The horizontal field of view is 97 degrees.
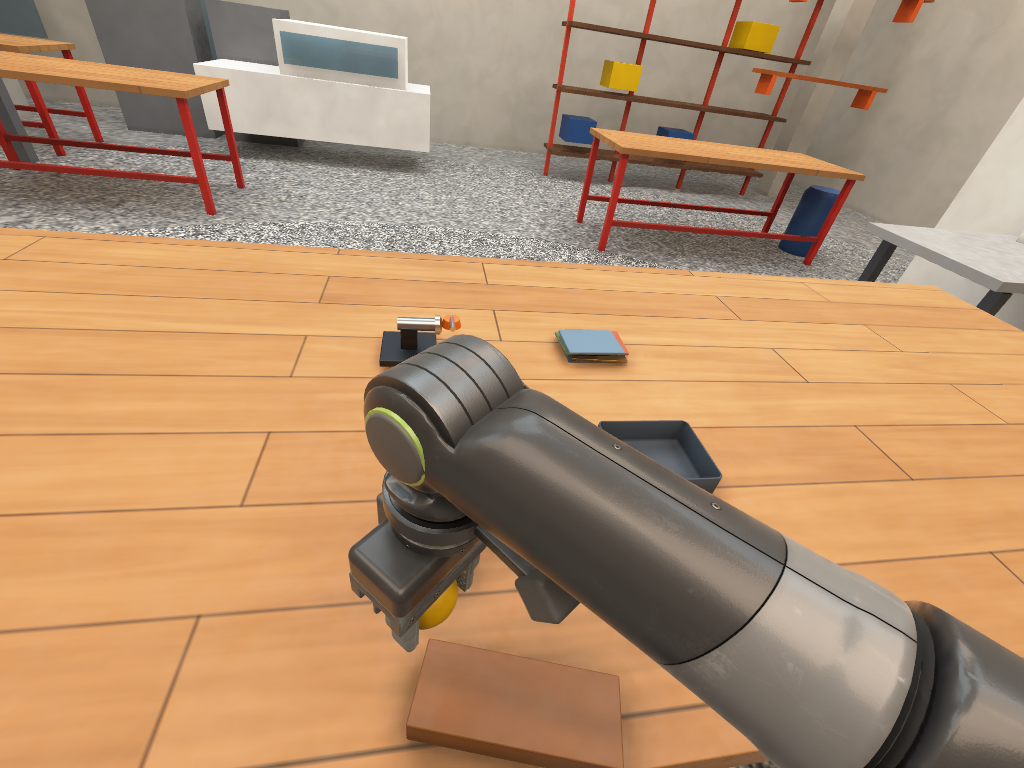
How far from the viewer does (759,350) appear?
103.1 cm

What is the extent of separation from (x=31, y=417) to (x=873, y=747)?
0.900m

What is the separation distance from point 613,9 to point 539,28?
3.364 ft

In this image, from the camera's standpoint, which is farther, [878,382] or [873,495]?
[878,382]

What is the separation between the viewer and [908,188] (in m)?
5.908

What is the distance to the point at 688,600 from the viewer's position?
0.153m

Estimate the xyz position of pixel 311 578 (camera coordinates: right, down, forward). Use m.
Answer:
(-0.216, 0.210, 0.492)

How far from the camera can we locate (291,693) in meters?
0.408

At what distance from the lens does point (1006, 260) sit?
7.736 ft

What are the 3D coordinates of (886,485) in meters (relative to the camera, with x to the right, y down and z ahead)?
(0.595, 0.161, 0.725)

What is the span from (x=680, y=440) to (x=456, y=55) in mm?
7174

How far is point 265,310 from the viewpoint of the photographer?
905 mm

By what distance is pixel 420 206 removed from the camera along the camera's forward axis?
430.3 centimetres

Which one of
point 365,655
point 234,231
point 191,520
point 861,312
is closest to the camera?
point 365,655

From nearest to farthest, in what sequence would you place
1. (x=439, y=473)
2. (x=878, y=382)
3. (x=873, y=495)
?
(x=439, y=473) < (x=873, y=495) < (x=878, y=382)

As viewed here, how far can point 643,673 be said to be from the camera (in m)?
0.458

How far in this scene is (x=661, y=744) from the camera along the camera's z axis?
16.22 inches

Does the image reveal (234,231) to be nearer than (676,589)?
No

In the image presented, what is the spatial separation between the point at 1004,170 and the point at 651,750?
14.705ft

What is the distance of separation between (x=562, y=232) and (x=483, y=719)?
13.840ft

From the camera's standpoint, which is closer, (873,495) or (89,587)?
(89,587)

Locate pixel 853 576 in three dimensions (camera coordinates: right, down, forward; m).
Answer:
(0.119, 0.067, 0.159)

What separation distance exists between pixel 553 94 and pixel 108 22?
16.837 ft
